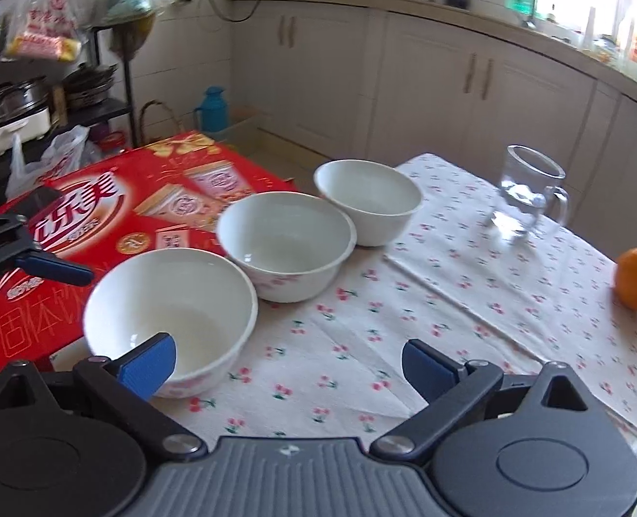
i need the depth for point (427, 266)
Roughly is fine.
36 cm, roughly.
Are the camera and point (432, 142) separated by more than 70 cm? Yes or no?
yes
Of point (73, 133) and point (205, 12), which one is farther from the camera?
Point (205, 12).
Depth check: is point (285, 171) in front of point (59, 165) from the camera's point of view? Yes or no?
no
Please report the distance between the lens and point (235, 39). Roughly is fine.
Approximately 156 cm.
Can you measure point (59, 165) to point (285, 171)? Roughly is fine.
Around 103 cm.
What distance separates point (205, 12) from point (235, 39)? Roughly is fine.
The distance is about 23 cm.
